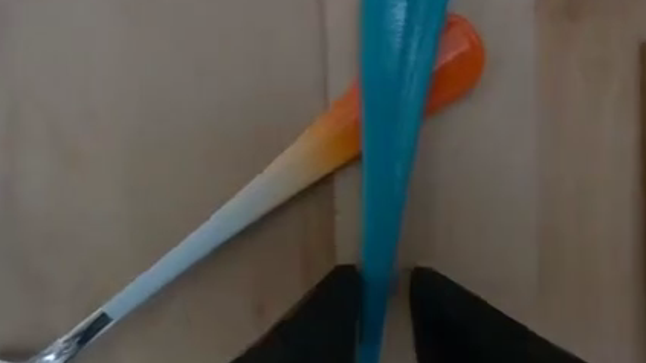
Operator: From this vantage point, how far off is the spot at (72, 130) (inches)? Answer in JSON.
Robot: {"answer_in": 4.2}
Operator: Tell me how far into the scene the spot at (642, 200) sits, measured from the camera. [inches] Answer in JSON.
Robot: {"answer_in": 4.4}
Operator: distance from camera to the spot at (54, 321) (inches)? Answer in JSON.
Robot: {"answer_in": 4.2}
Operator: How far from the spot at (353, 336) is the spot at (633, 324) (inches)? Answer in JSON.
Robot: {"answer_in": 2.8}
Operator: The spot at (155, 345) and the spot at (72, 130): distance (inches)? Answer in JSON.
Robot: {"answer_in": 1.9}
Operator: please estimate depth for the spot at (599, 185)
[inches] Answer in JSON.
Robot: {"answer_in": 4.4}
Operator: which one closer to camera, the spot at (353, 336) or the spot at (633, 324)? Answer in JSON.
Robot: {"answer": "spot at (353, 336)"}
